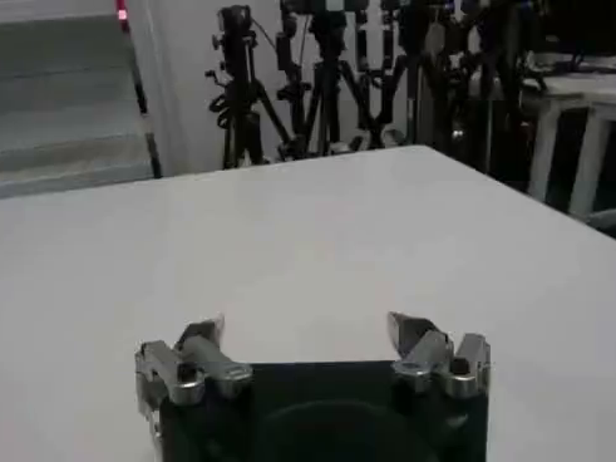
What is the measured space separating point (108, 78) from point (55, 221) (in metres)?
0.890

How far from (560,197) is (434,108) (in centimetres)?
80.2

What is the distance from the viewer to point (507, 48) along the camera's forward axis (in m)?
1.347

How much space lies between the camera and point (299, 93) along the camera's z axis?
115.0 centimetres

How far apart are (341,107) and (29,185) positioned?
904mm

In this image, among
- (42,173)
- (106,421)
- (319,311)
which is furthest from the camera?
(42,173)

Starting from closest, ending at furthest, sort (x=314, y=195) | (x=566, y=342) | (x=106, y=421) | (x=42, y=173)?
(x=106, y=421) → (x=566, y=342) → (x=314, y=195) → (x=42, y=173)

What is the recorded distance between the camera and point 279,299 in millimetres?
333

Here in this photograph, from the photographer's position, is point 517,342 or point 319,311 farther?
point 319,311

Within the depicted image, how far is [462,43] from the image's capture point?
124.9 cm

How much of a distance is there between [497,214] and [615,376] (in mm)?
239

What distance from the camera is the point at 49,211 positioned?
1.875 ft

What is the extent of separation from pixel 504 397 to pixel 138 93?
86.1 cm

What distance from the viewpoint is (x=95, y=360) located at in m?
0.280

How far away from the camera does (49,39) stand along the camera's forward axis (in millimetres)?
1182

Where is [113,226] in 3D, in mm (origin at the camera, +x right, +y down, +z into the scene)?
(-239, -5, 503)

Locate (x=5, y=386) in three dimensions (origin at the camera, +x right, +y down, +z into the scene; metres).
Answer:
(-0.199, 0.102, 0.264)

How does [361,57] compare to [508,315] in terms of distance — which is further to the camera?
[361,57]

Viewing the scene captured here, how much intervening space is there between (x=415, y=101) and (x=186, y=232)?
3.255 ft

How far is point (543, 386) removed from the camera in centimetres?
23.3

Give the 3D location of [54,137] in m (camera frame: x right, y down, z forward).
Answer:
(-0.790, -0.291, 1.275)

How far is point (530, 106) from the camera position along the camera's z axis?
1.311 meters

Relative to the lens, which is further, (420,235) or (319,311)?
(420,235)
